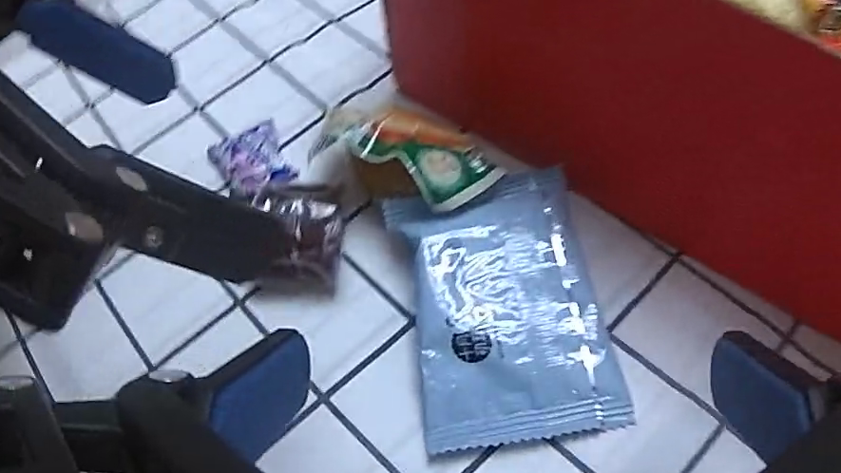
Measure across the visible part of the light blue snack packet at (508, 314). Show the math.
Actual size ≈ 7.7 cm
Edges: (487, 196), (531, 439)
Size in the image = √((531 - 487)² + (439 - 196)²) = 247 px
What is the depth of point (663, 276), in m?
0.235
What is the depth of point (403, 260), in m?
0.239
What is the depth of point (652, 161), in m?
0.217
